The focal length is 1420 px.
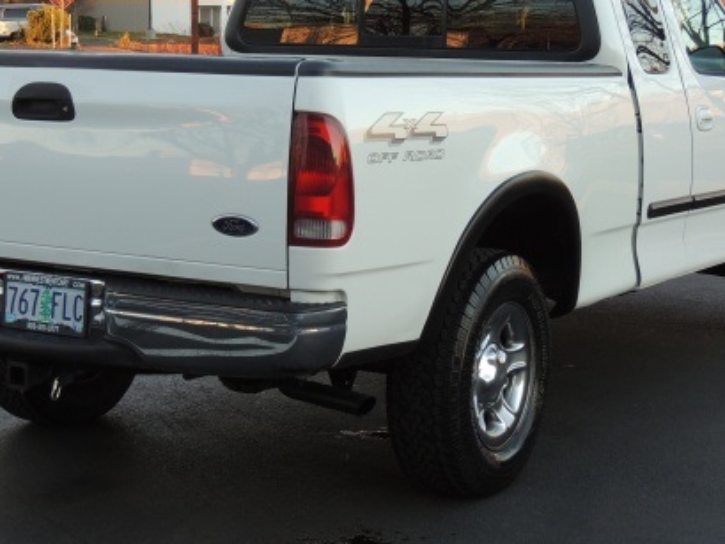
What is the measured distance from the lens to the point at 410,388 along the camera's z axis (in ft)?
15.4

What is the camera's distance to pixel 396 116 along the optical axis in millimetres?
4249

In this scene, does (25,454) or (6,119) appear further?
(25,454)

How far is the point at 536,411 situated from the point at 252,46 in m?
2.39

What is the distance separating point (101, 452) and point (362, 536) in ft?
4.50

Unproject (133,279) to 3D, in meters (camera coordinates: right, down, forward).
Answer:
(-0.70, 0.02, 4.35)

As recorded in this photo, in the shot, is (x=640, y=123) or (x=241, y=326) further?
(x=640, y=123)

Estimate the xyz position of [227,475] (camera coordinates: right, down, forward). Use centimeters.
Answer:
(-50, 75, 527)

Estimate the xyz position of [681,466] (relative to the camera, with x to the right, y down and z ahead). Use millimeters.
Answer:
(1210, 739, 5434)

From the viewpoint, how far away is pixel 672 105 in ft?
19.9

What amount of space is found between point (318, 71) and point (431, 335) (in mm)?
1066

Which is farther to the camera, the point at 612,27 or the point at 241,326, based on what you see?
the point at 612,27

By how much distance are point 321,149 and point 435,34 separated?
7.38ft

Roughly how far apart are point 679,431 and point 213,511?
212cm

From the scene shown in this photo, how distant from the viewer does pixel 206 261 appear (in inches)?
164

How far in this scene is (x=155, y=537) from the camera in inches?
182

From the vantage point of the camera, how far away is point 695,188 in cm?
634

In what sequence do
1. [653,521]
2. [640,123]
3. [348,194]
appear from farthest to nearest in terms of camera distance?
1. [640,123]
2. [653,521]
3. [348,194]

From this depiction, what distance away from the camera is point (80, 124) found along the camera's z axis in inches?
170

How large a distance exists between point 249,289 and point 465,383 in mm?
913

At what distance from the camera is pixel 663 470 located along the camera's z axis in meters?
5.39

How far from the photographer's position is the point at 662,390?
663 cm

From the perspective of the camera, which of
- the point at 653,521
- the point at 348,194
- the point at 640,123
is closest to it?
the point at 348,194
